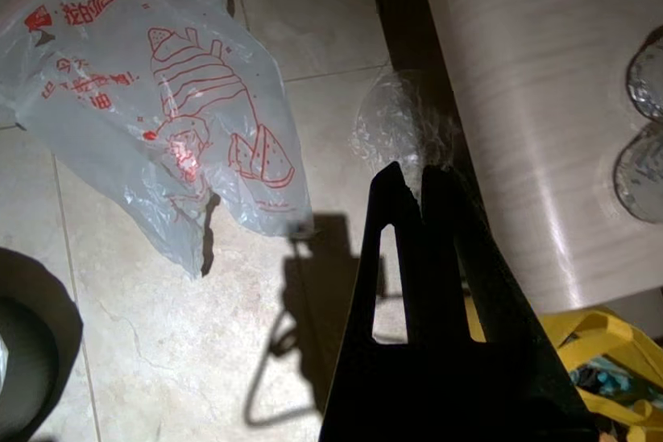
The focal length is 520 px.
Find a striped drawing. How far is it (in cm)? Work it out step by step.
Location: (202, 89)
Endpoints: (161, 140), (248, 90)
Size in pixels = sqrt((248 - 161)^2 + (140 - 90)^2) = 100 px
Actual size: about 12.9 cm
Distance from the camera = focal length * actual size / size in pixels = 520 * 12.9 / 100 = 67.1 cm
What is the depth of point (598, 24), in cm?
45.2
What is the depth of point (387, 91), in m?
0.808
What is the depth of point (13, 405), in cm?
56.3
